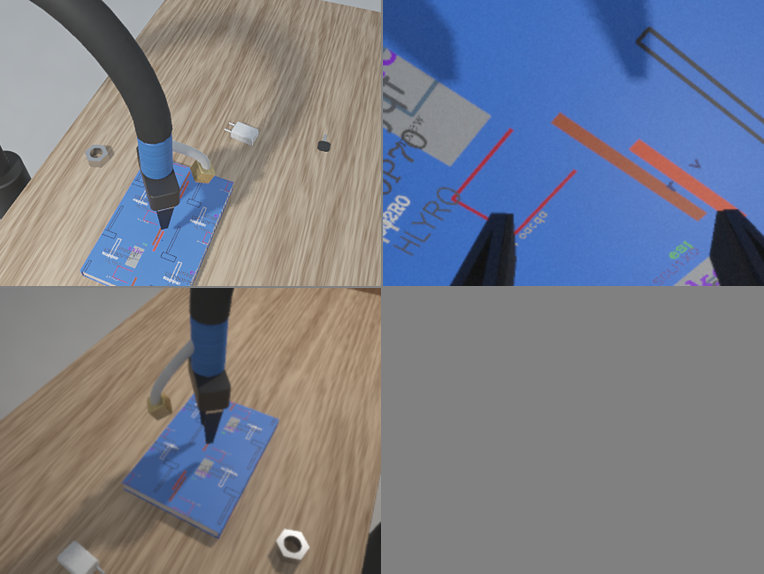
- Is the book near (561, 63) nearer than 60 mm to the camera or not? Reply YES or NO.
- NO.
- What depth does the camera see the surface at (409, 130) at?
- The depth is 120 mm.
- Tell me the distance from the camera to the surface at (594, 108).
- 118 mm, roughly.
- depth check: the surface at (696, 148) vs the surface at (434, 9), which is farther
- The surface at (696, 148) is further away.
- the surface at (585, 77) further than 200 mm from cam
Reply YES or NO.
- NO.
